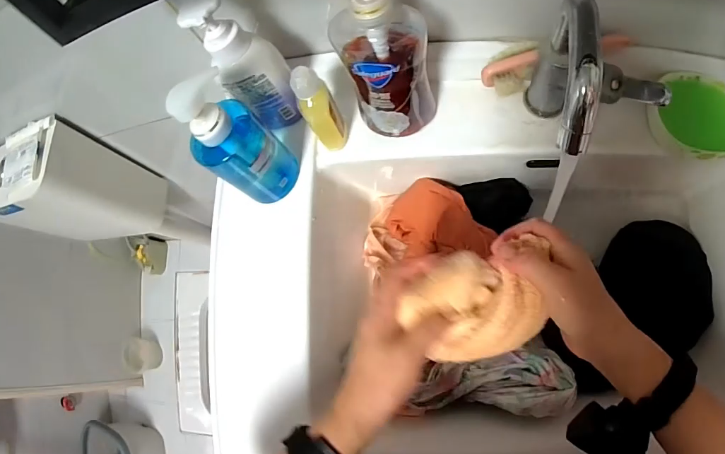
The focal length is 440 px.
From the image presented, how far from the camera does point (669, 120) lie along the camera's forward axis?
15.92 inches

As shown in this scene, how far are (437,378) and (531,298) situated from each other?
0.20 meters

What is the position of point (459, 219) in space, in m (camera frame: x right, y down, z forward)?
(0.111, -0.009, 0.494)

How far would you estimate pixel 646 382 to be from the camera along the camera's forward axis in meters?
0.23

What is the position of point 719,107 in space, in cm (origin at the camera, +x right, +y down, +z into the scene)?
(42.2, -16.2, 38.1)

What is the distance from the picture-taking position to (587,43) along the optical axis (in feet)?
0.82

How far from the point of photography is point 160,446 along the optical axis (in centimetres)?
132.2

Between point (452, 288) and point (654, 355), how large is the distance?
155 mm

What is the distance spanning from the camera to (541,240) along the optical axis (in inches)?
11.83

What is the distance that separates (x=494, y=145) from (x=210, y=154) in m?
0.30

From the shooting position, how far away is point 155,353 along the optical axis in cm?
138.5

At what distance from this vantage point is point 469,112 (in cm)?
47.3

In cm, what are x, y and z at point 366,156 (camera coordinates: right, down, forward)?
(0.3, -7.9, 48.4)

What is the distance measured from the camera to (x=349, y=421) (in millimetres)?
279

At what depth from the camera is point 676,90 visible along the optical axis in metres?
0.40

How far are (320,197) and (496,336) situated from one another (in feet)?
0.89

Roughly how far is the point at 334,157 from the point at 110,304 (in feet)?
4.47
